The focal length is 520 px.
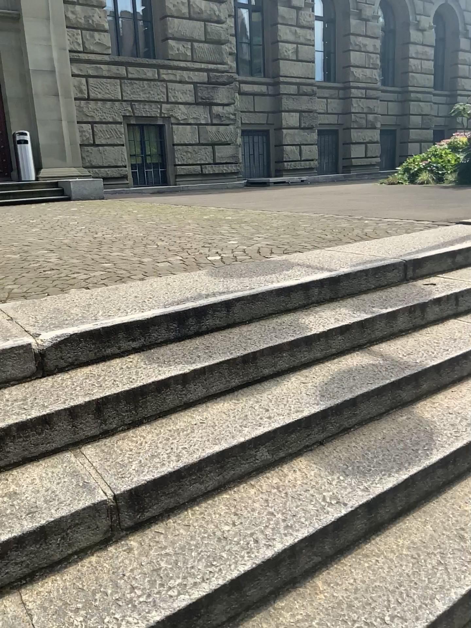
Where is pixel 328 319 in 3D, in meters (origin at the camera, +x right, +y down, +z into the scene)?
(0.45, 0.06, 2.51)

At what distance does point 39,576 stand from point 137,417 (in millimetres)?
591

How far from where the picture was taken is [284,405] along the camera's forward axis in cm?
202

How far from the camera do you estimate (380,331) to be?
8.35 ft

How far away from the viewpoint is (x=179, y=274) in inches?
117

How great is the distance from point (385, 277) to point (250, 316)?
3.23 feet

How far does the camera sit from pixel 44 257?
142 inches

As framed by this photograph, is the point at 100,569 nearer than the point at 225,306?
Yes

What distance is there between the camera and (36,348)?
194cm

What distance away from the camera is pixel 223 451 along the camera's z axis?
1702 mm

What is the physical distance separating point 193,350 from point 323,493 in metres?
0.78

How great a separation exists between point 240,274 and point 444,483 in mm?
1501

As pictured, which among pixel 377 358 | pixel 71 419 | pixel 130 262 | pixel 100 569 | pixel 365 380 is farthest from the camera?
pixel 130 262

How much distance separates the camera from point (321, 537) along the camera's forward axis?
5.02ft

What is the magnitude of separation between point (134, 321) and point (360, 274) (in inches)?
55.3

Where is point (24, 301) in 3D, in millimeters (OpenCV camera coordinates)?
(-1027, -26, 2553)

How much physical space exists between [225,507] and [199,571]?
0.87ft

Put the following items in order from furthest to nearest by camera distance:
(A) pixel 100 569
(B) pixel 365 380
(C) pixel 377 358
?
1. (C) pixel 377 358
2. (B) pixel 365 380
3. (A) pixel 100 569

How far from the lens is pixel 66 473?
5.30ft

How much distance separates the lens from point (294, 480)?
1.77 m

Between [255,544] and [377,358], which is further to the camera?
[377,358]

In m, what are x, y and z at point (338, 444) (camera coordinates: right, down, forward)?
(0.39, 0.51, 1.96)

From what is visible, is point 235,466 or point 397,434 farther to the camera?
point 397,434
